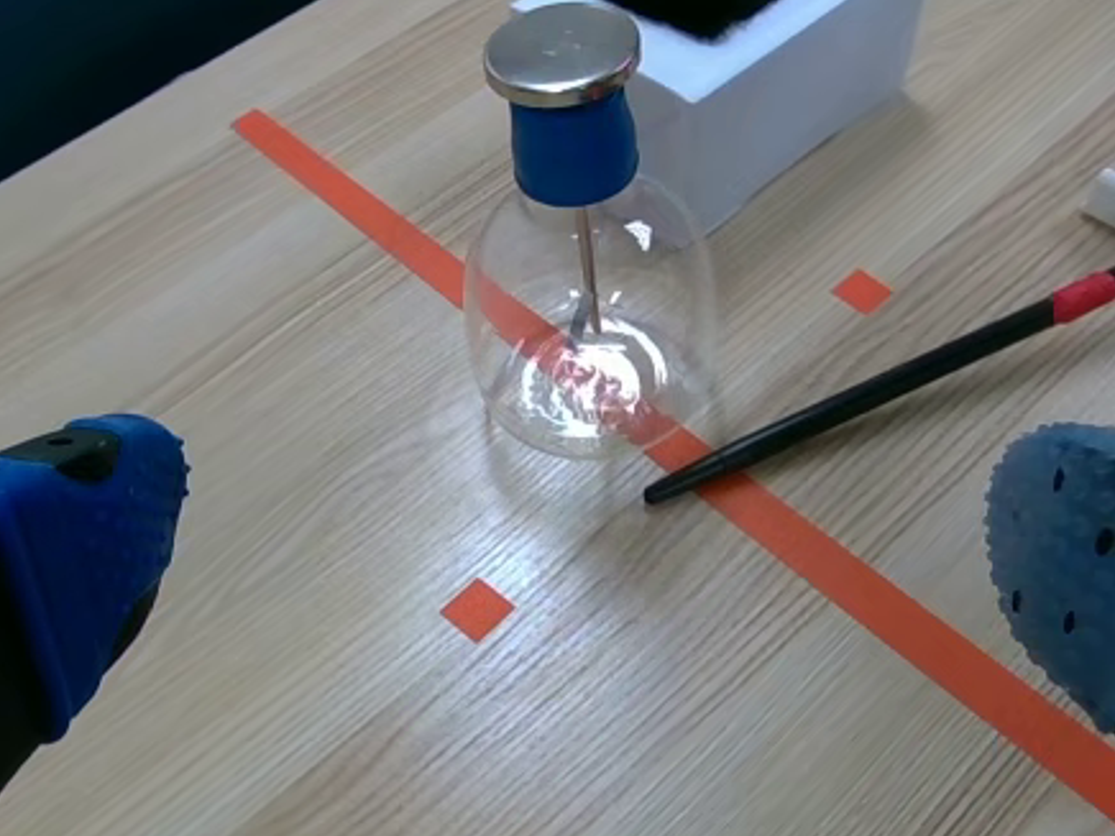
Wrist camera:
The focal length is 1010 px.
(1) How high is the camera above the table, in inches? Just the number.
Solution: 12.9
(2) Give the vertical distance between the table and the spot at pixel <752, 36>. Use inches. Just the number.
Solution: 3.1
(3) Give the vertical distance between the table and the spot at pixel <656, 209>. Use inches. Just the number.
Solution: 3.7
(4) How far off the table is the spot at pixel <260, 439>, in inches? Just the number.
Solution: 0.0
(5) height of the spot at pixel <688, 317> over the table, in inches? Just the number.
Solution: 2.3
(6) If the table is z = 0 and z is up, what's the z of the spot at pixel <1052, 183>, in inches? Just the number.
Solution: 0.0
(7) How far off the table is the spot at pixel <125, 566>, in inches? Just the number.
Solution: 9.6
